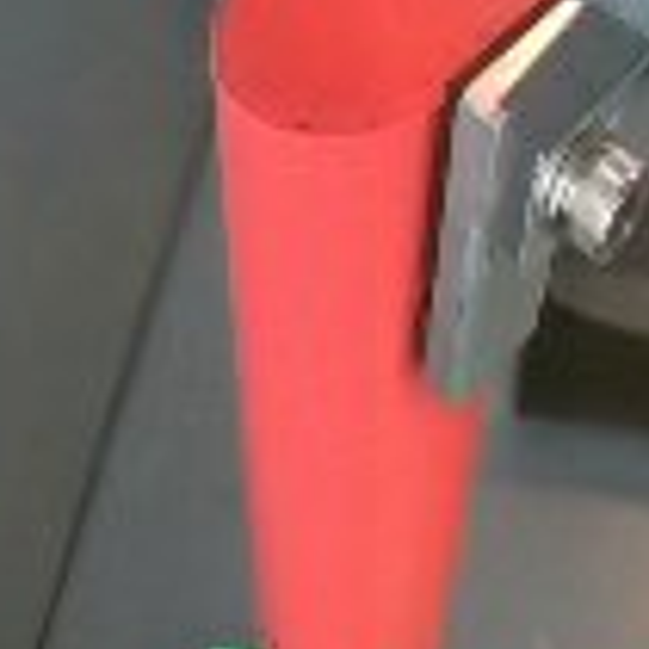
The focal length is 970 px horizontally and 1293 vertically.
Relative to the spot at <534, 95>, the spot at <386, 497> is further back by 5.3 cm.
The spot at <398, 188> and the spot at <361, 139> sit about 0.8 cm from each other.
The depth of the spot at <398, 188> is 13.0 cm.
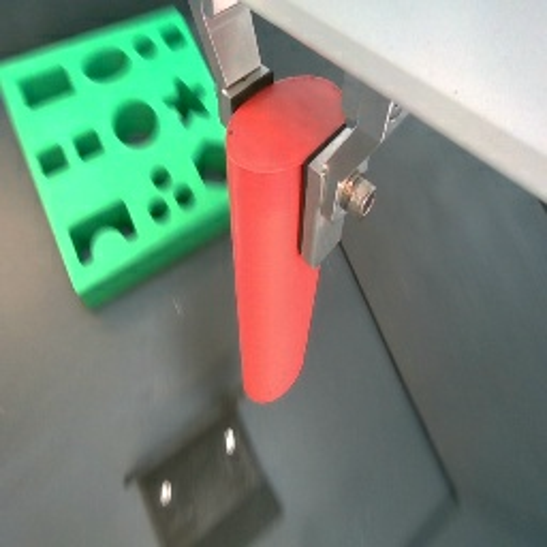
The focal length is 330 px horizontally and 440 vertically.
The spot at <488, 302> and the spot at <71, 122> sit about 50.8 cm from each other.
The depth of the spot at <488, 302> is 38.7 cm.
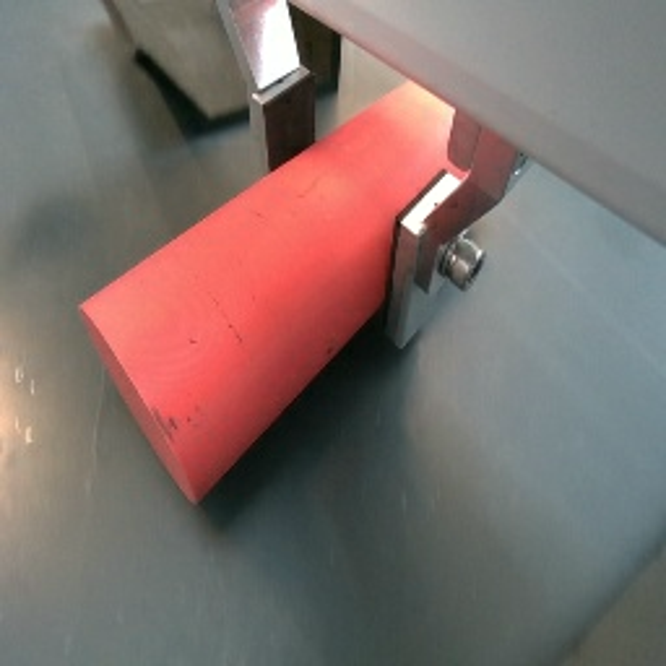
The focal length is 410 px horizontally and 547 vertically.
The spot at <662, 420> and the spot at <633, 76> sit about 12.8 cm from each other.
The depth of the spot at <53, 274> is 15.3 cm.
